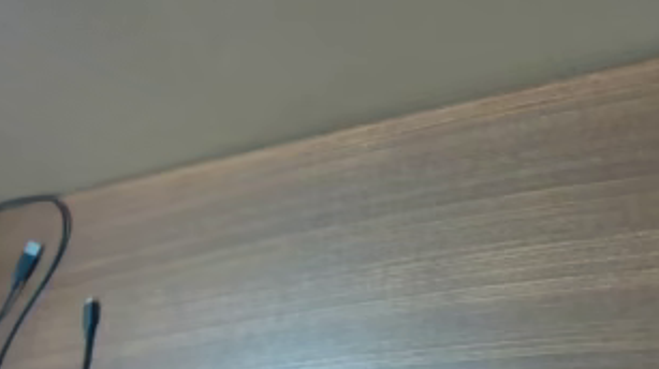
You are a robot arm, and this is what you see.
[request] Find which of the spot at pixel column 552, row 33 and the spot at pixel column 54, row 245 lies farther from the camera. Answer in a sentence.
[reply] The spot at pixel column 54, row 245 is further.
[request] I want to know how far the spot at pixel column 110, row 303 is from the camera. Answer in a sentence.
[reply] That's 65.1 centimetres.
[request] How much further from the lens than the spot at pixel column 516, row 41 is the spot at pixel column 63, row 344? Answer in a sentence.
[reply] The spot at pixel column 63, row 344 is 15.4 centimetres farther back.
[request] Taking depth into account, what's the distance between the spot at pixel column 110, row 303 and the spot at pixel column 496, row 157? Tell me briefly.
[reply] About 37.2 centimetres.
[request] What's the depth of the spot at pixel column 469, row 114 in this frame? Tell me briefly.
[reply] 54.4 centimetres, roughly.
